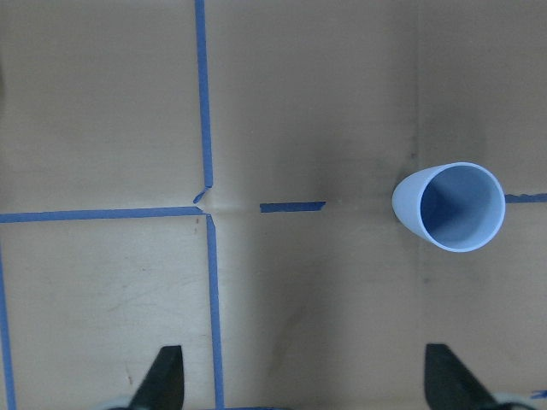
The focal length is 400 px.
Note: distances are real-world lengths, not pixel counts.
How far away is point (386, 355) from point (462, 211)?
0.623 ft

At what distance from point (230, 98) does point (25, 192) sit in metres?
0.248

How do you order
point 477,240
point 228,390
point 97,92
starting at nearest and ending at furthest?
point 477,240 < point 97,92 < point 228,390

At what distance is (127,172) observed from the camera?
1.427 ft

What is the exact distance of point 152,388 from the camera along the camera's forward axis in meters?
0.115

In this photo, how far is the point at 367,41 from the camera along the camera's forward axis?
16.98 inches

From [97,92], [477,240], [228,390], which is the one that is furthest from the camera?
[228,390]

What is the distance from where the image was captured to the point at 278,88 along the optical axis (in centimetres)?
43.3

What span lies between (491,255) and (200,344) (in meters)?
0.351

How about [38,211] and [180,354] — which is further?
[38,211]

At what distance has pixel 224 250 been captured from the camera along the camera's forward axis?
17.56 inches

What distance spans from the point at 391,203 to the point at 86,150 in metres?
0.343

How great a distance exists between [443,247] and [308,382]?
0.233 meters

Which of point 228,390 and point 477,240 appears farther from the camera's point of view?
point 228,390

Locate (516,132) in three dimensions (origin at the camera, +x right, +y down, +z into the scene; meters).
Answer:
(0.271, -0.081, 0.446)

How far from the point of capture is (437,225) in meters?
0.438

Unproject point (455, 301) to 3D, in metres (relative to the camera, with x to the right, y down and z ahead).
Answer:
(0.209, 0.114, 0.461)

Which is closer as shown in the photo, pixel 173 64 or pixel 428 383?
pixel 428 383

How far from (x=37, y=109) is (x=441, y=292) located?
1.626 feet

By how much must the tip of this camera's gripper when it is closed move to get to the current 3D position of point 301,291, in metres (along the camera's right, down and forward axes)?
(0.016, 0.042, 0.293)

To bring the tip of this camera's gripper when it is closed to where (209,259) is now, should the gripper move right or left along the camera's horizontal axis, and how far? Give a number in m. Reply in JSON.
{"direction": "left", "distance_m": 0.088}

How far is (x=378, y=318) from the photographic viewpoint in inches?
18.07

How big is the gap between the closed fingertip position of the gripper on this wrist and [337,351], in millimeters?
326

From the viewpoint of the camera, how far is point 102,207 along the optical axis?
1.435ft

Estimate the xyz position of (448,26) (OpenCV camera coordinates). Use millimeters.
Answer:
(188, -195, 433)

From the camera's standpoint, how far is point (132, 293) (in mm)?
447

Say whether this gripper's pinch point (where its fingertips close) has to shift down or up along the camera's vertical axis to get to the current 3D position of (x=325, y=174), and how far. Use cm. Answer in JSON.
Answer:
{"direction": "up", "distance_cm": 9.2}
